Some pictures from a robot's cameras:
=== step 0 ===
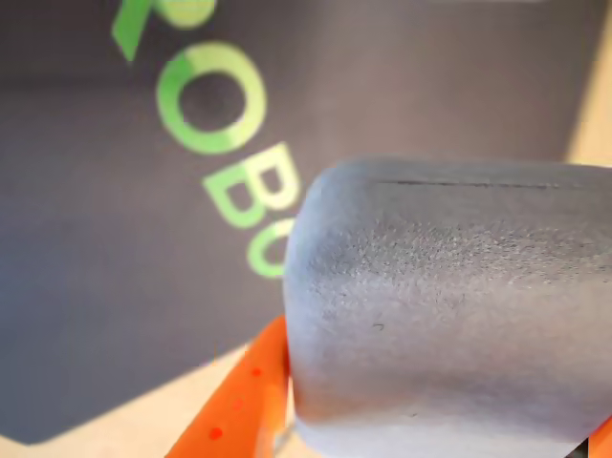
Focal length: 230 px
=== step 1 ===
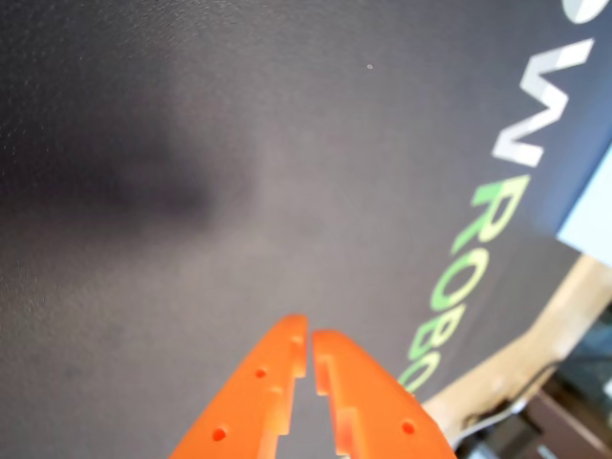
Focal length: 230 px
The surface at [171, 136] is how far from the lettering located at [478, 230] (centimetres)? 48 centimeters
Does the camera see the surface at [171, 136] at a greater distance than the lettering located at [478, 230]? No
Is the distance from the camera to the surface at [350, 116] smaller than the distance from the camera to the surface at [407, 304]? Yes
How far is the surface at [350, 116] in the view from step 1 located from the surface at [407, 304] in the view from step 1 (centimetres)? 33 centimeters
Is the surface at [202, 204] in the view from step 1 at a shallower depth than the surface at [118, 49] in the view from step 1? No
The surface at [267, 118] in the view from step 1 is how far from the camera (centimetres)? 18 centimeters
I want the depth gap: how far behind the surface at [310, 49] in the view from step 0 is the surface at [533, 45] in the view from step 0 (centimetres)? 3 centimeters
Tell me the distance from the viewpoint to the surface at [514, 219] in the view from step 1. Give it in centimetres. 45 centimeters
